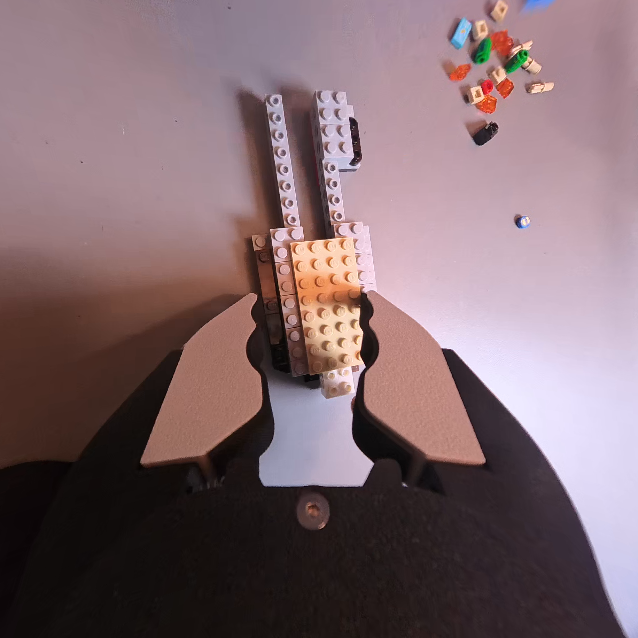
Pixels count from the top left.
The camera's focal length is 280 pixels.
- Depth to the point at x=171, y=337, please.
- 5.4 inches
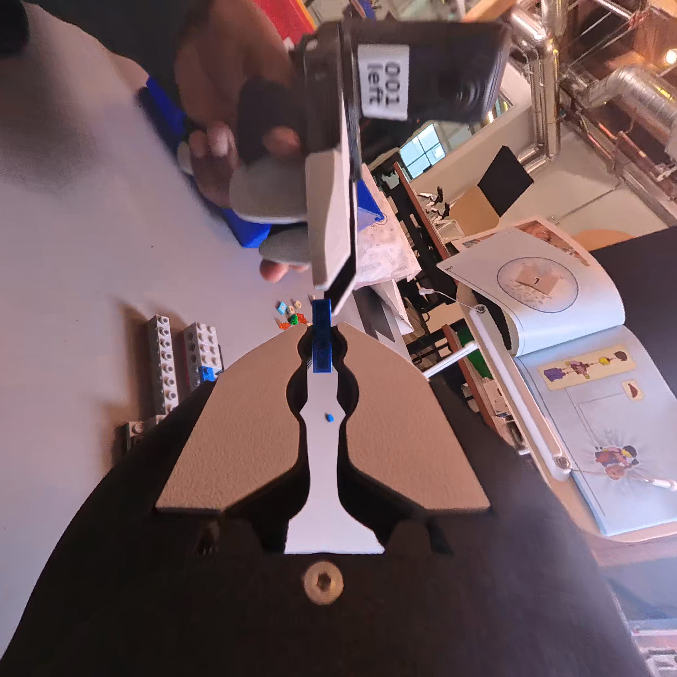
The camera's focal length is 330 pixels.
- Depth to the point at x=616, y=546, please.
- 19.1 inches
